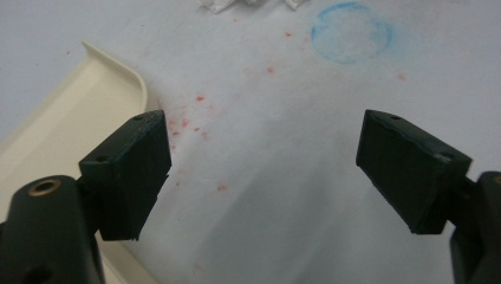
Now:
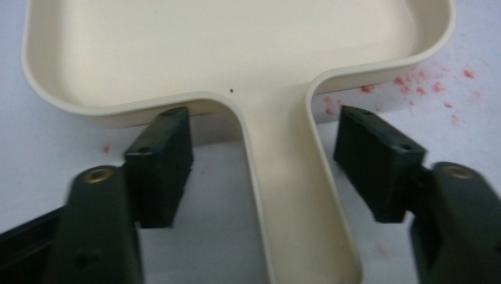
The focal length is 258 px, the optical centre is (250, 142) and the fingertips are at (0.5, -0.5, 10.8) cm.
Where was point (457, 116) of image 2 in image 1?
[206, 131]
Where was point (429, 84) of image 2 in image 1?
[179, 125]
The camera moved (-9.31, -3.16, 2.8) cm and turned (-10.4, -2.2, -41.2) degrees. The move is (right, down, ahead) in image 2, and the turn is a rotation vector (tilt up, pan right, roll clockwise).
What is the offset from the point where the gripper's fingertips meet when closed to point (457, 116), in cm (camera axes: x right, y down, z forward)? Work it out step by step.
Same point in image 1: (206, 131)
Lens distortion: small
With the camera's turn undone = (206, 131) rotated by (10.4, 2.2, 41.2) degrees = (249, 63)
Parallax in x = 249 - 457 = -208 px
Pixels from centre = 249 - 250 = -1 px
Depth = (focal length * move right - pixels from centre * move ahead) / parallax = (258 * (-9.31) - (-1) * 2.8) / (-208) = (-2401.98 - (-2.8)) / (-208) = -2399.18 / (-208) = 11.5 cm
Right of the camera ≈ 9.4 cm
Down from the camera ≈ -1.2 cm
From the fingertips = (right, down, depth) - fingertips = (9.4, -1.2, 11.5) - (0.5, -0.5, 10.8) = (8.9, -0.7, 0.7) cm
Between the fingers? no
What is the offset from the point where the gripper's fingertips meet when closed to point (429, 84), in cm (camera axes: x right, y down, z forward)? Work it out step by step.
Same point in image 1: (179, 125)
Lens distortion: small
With the camera's turn undone = (179, 125) rotated by (10.4, 2.2, 41.2) degrees = (232, 40)
Parallax in x = 232 - 429 = -197 px
Pixels from centre = 232 - 250 = -18 px
Depth = (focal length * move right - pixels from centre * move ahead) / parallax = (258 * (-9.31) - (-18) * 2.8) / (-197) = (-2401.98 - (-50.4)) / (-197) = -2351.58 / (-197) = 11.9 cm
Right of the camera = (x - centre x) * depth / focal length = (429 - 250) * 11.9 / 258 = 8.3 cm
Down from the camera = (y - centre y) * depth / focal length = (84 - 142) * 11.9 / 258 = -2.7 cm
From the fingertips = (right, down, depth) - fingertips = (8.3, -2.7, 11.9) - (0.5, -0.5, 10.8) = (7.8, -2.2, 1.1) cm
Between the fingers? no
